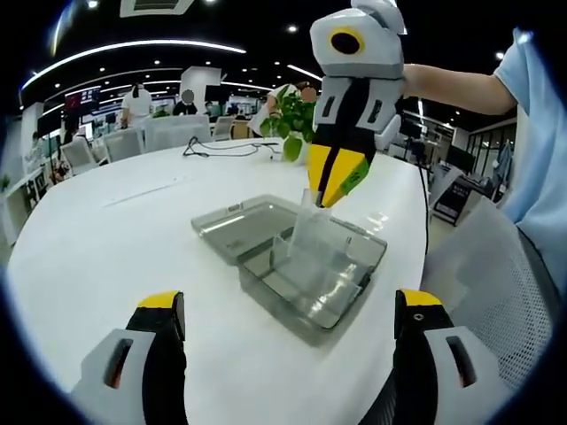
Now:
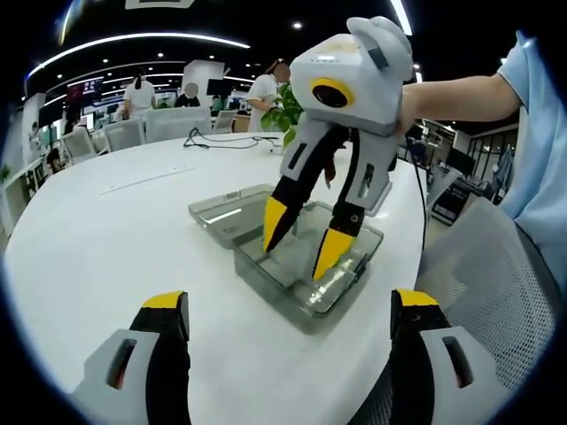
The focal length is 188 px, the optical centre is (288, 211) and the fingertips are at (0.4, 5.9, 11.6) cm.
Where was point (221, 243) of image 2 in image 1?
[226, 260]
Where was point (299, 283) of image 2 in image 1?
[303, 296]
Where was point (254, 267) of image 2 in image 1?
[258, 283]
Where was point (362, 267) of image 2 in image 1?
[367, 279]
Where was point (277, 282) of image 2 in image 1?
[281, 296]
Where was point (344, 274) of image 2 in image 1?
[348, 286]
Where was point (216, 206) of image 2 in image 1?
[219, 220]
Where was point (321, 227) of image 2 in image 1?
[325, 239]
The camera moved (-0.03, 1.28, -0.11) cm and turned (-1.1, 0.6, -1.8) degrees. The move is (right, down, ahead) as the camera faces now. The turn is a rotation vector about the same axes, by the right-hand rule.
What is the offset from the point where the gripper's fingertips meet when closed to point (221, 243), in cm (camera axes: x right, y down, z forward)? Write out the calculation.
Match in image 1: (226, 260)
Lens distortion: too large to triangulate
Estimated depth ≈ 19.3 cm
Right of the camera ≈ -7.2 cm
Down from the camera ≈ 3.4 cm
From the fingertips = (right, down, depth) - fingertips = (-7.2, 3.4, 19.3) - (0.4, 5.9, 11.6) = (-7.6, -2.5, 7.7) cm
Between the fingers? no
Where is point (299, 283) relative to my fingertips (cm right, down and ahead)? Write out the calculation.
Match in image 1: (303, 296)
Lens distortion: too large to triangulate
Estimated depth ≈ 19.9 cm
Right of the camera ≈ 1.3 cm
Down from the camera ≈ 8.1 cm
From the fingertips = (right, down, depth) - fingertips = (1.3, 8.1, 19.9) - (0.4, 5.9, 11.6) = (0.9, 2.2, 8.3) cm
Between the fingers? no
